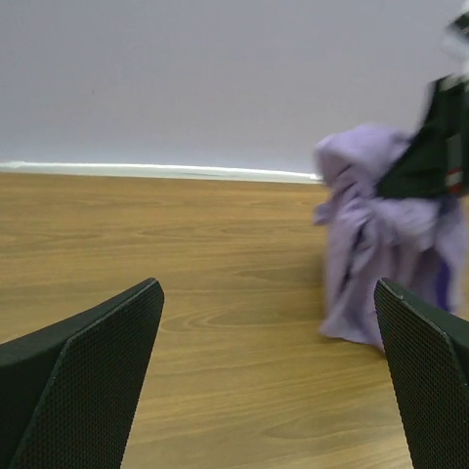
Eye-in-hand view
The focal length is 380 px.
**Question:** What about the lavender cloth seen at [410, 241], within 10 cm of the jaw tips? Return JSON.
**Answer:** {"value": false}

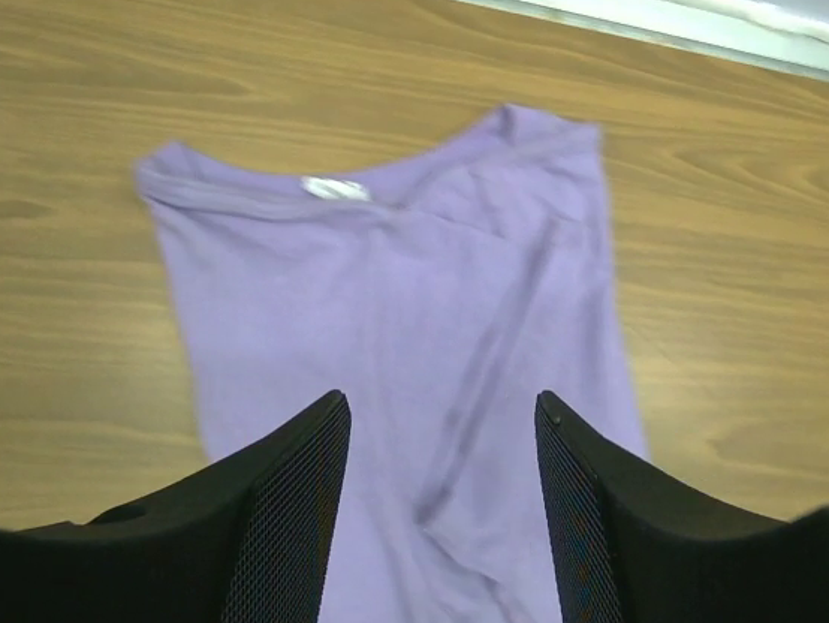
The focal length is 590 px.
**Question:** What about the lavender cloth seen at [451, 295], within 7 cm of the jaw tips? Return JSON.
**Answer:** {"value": false}

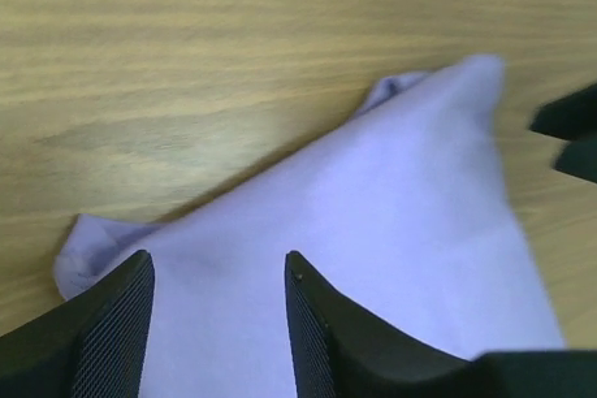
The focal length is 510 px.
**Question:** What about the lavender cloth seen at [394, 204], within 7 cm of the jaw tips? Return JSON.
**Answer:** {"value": false}

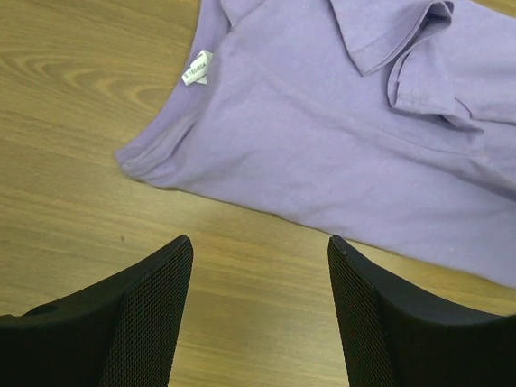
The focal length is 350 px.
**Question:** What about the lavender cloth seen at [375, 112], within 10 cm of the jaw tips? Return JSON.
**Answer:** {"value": false}

